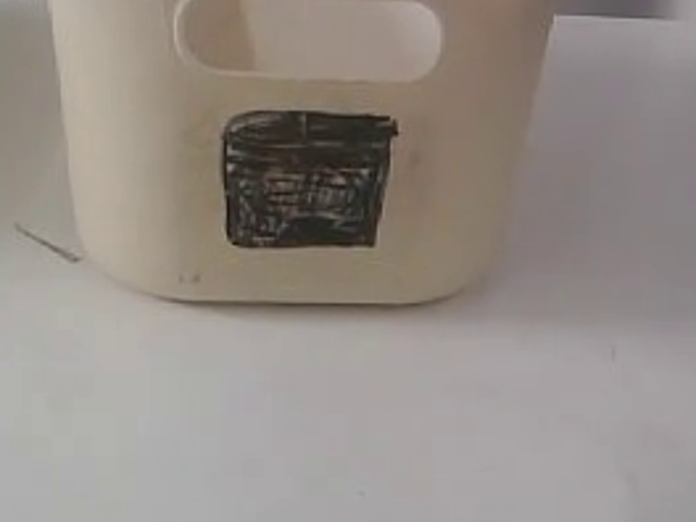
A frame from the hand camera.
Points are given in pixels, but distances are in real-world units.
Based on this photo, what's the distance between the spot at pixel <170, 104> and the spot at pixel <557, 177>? 8.6 inches.
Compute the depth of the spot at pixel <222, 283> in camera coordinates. 17.9 inches.
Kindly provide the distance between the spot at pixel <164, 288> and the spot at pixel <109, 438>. 3.0 inches.
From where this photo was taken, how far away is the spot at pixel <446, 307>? 18.7 inches.
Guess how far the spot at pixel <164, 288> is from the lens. 18.1 inches.
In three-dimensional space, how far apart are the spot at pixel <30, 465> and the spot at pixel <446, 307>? 6.5 inches.
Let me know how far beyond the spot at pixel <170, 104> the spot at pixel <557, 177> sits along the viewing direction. 6.3 inches.
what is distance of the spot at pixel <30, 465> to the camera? 15.2 inches.
